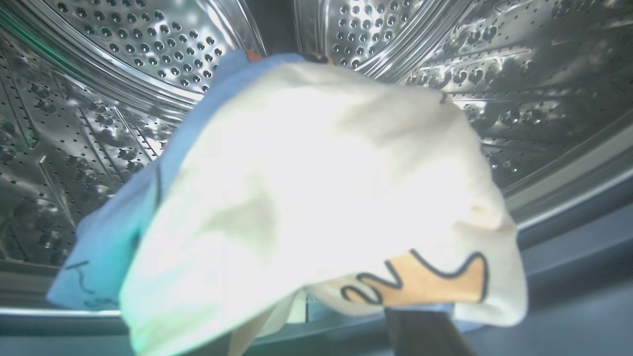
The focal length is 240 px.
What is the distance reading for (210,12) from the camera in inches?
9.73

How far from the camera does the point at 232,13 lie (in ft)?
0.822

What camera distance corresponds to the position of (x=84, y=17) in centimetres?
23.3

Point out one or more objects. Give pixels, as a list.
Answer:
- drum (148,49)
- clothes (317,197)

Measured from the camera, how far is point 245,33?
10.35 inches
